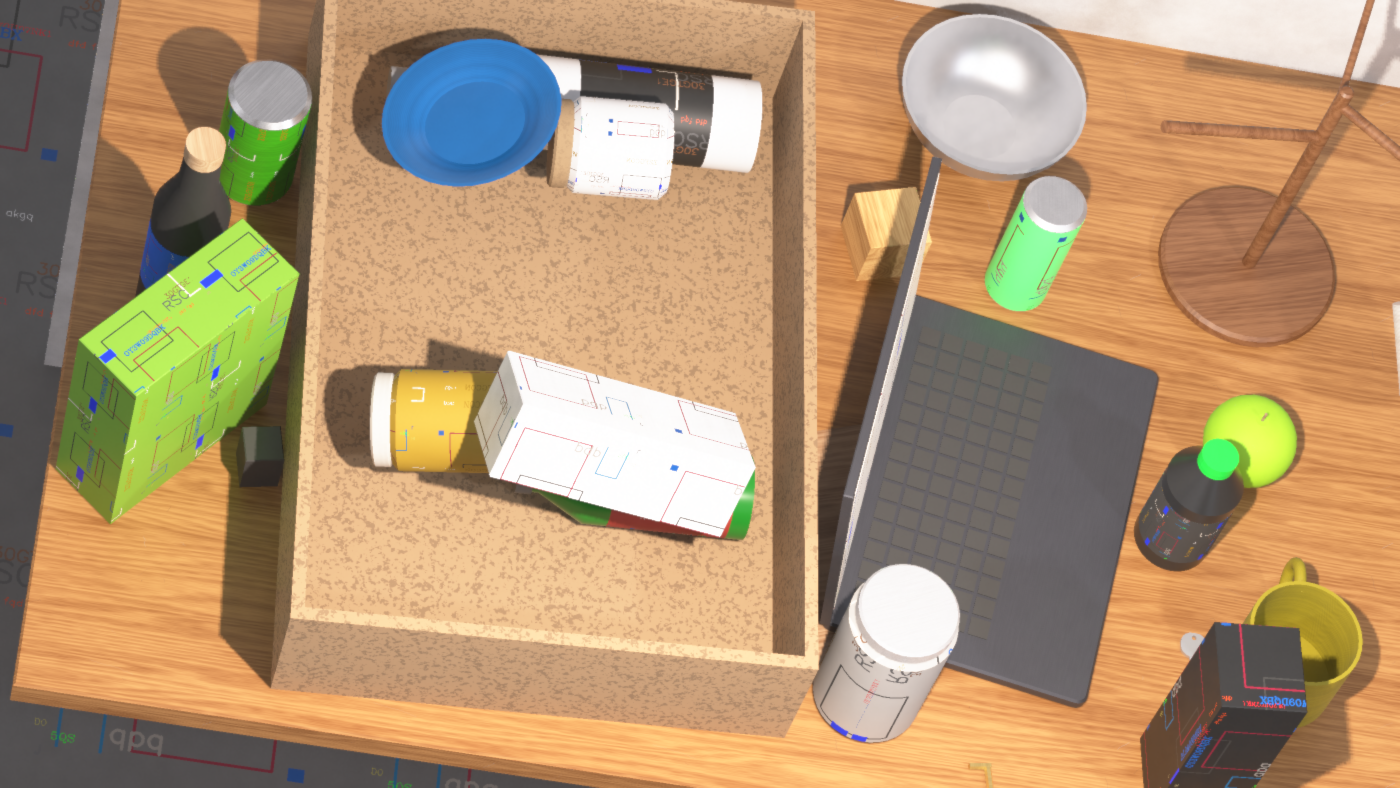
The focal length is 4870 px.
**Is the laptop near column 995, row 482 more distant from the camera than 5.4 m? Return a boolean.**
False

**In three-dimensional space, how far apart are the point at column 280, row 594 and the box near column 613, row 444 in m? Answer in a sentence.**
The distance is about 0.28 m.

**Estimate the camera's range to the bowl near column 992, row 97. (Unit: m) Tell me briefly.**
Estimated at 4.10 m.

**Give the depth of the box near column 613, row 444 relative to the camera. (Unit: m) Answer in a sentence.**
Its depth is about 3.65 m.

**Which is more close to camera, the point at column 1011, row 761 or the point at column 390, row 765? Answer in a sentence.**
The nearer one is the point at column 1011, row 761.

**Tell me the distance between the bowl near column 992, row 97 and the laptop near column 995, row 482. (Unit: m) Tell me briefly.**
roughly 0.38 m

